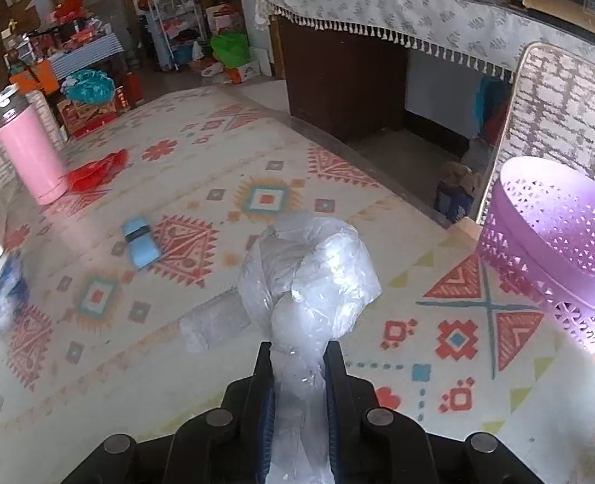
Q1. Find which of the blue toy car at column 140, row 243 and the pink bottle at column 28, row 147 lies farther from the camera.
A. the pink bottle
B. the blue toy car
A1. A

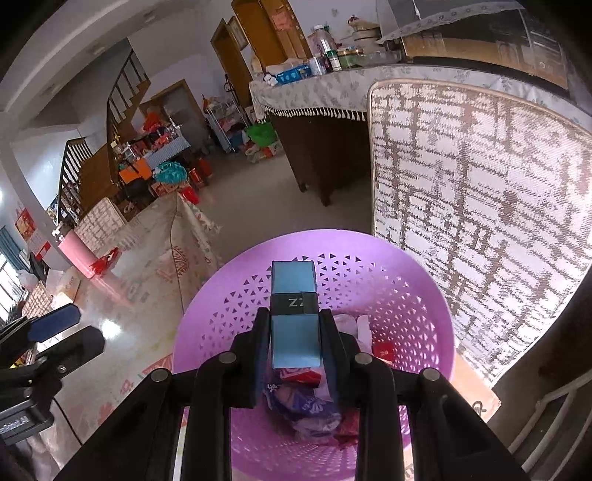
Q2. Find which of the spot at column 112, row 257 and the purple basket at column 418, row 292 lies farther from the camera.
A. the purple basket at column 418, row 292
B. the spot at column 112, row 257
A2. B

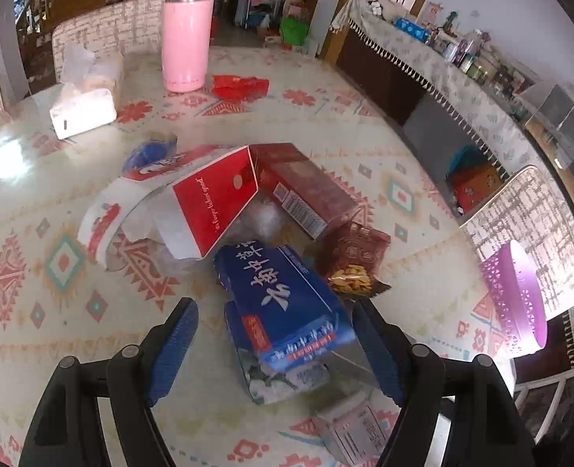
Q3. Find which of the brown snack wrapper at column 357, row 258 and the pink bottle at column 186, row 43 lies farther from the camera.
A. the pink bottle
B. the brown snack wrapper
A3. A

